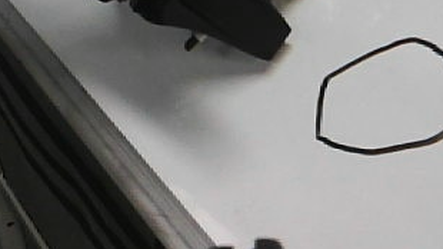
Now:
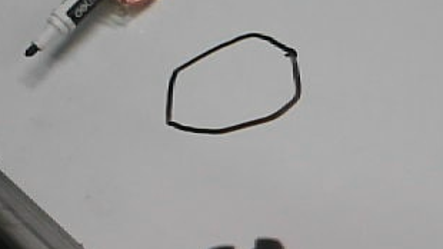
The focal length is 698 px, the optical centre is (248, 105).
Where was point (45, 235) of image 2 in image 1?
[196, 247]
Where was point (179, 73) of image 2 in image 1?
[331, 80]
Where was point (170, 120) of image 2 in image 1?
[320, 135]
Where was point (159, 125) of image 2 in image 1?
[308, 139]
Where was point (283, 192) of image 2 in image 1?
[440, 230]
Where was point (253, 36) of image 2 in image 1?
[414, 41]
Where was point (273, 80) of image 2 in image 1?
[434, 97]
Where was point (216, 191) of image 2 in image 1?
[367, 219]
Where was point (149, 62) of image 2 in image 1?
[300, 66]
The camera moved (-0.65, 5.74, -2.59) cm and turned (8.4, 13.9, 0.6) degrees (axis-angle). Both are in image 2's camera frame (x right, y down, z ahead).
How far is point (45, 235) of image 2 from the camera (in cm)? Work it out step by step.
Match in image 1: (196, 247)
Lens distortion: small
Corrected for the turn = (196, 247) rotated by (-8.4, -13.9, -0.6) degrees = (15, 370)
Parallax in y = 370 - 235 = 135 px
Pixels from centre = 370 - 105 = 265 px
Depth = (focal length * move down - pixels from centre * move ahead) / parallax = (698 * 5.74 - 265 * (-2.59)) / 135 = (4006.52 - (-686.35)) / 135 = 4692.87 / 135 = 34.8 cm
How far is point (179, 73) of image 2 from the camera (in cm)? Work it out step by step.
Match in image 1: (331, 80)
Lens distortion: small
Corrected for the turn = (331, 80) rotated by (-8.4, -13.9, -0.6) degrees = (161, 183)
Parallax in y = 183 - 73 = 110 px
Pixels from centre = 183 - 105 = 78 px
Depth = (focal length * move down - pixels from centre * move ahead) / parallax = (698 * 5.74 - 78 * (-2.59)) / 110 = (4006.52 - (-202.02)) / 110 = 4208.54 / 110 = 38.3 cm
